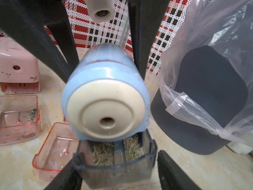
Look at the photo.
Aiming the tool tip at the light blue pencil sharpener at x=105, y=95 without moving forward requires 0.8 centimetres to the left and 6.3 centimetres up.
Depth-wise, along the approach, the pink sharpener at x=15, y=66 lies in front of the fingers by 11.7 centimetres.
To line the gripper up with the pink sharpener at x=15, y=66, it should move 17.0 centimetres to the left and 4.7 centimetres up.
